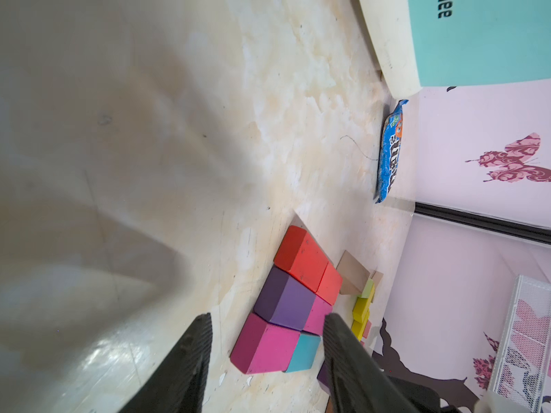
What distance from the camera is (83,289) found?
0.073 metres

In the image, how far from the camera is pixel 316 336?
227mm

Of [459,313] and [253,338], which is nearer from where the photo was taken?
[253,338]

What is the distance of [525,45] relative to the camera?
175 mm

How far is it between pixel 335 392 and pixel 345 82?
0.633 ft

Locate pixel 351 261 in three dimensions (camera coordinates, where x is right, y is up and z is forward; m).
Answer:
(0.092, -0.062, 0.288)

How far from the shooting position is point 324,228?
222mm

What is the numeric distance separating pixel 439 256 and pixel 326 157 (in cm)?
80.9

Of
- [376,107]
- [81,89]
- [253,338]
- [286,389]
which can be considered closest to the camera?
[81,89]

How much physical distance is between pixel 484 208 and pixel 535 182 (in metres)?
0.170

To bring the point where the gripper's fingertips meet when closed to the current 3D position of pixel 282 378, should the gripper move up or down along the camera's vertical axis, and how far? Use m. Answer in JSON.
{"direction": "down", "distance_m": 0.101}

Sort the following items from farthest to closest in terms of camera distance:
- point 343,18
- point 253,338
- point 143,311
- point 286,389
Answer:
point 286,389, point 343,18, point 253,338, point 143,311

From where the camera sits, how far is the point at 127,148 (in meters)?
0.073

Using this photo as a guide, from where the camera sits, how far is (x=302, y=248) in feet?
0.523

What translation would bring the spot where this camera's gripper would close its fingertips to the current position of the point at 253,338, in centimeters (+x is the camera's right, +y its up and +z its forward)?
(-0.9, -2.8, 4.7)

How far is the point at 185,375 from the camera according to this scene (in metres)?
0.073

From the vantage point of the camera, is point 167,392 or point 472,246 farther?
point 472,246

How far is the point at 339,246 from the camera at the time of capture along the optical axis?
0.270 metres

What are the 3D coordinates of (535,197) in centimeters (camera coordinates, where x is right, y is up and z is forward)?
(68.1, 2.2, 63.7)

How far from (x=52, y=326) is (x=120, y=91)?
0.070 m

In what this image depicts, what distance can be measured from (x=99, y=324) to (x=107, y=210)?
3.9 centimetres

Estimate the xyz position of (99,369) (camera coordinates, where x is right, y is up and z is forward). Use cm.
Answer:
(-6.4, -5.5, 8.3)

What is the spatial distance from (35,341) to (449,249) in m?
0.975

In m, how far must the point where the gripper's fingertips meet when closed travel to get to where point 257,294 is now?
0.058

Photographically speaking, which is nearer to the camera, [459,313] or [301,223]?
[301,223]

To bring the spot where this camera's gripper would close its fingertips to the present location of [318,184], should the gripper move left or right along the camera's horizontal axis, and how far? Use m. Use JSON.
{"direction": "right", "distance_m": 0.039}

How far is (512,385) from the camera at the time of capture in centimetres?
63.3
